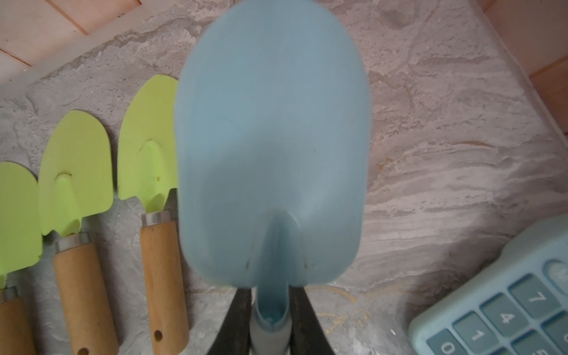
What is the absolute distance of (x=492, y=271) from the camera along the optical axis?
0.11 meters

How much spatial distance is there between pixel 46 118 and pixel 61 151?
0.147ft

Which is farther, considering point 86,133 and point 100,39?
point 100,39

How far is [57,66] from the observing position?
184 mm

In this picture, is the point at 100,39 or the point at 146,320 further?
the point at 100,39

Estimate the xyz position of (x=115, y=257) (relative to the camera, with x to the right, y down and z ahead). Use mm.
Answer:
(-126, 62, 159)

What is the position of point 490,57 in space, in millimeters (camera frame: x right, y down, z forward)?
(151, -76, 137)

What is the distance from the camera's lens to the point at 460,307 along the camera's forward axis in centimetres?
11.2

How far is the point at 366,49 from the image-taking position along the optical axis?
0.15m

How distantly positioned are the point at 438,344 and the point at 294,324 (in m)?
0.11

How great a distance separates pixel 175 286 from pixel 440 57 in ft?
0.77

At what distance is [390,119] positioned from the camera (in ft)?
0.46

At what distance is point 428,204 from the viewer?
0.13 metres

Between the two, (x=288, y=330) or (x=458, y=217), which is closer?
(x=288, y=330)

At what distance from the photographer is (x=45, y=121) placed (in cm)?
17.9

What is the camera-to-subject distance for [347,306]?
5.26 inches

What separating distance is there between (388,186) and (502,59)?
0.368 feet
